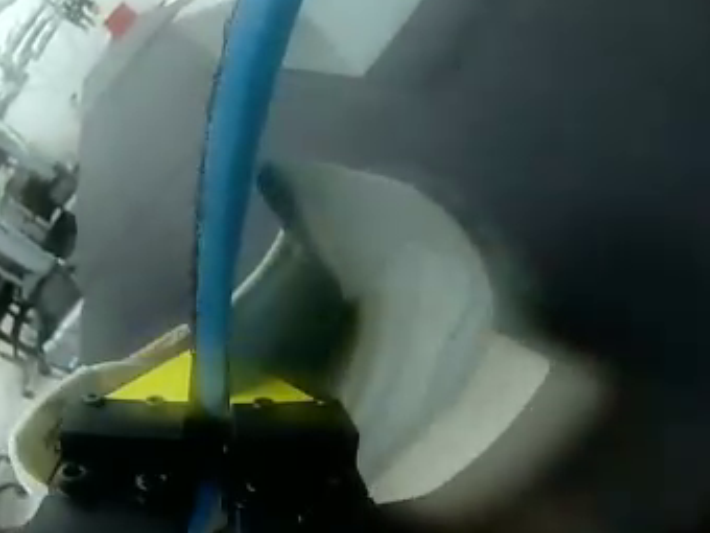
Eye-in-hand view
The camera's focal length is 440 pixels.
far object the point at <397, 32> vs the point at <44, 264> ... point at <44, 264>
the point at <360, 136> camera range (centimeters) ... 31
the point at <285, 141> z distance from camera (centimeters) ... 37
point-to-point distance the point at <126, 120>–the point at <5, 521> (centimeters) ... 241
